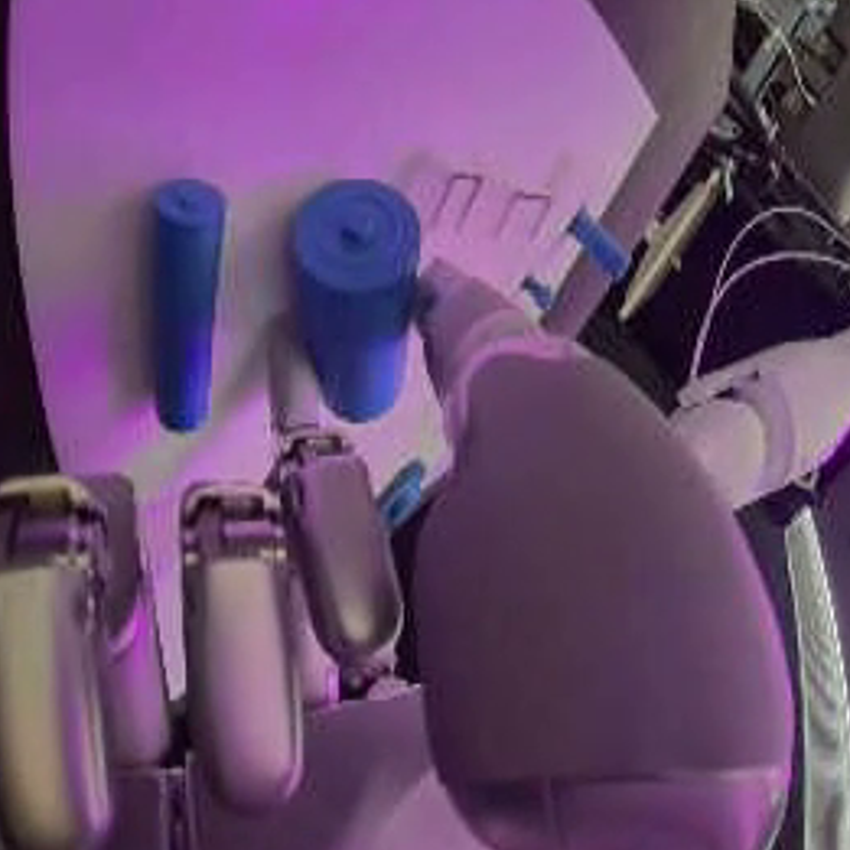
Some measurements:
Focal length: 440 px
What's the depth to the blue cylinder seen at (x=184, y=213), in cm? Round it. Somewhere near 7 centimetres.
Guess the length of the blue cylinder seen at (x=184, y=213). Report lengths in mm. Looks like 48 millimetres.
